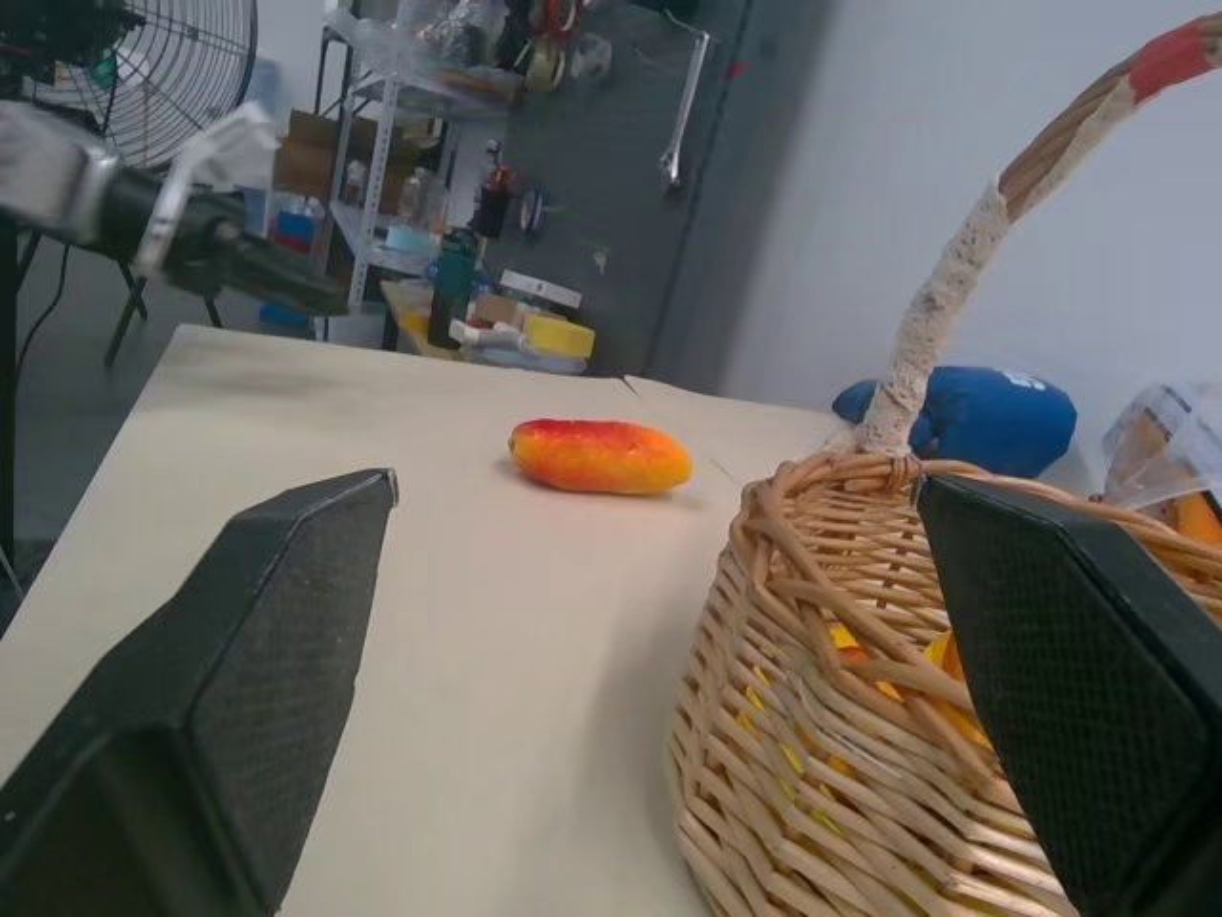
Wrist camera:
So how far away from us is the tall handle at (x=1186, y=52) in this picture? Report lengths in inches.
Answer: roughly 7.8 inches
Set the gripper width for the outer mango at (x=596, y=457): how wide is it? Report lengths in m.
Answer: roughly 0.041 meters
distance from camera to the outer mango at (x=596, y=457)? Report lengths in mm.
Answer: roughly 440 millimeters
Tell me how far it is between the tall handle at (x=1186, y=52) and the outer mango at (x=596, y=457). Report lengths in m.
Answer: roughly 0.308 meters
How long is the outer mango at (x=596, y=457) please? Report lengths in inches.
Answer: roughly 4.4 inches
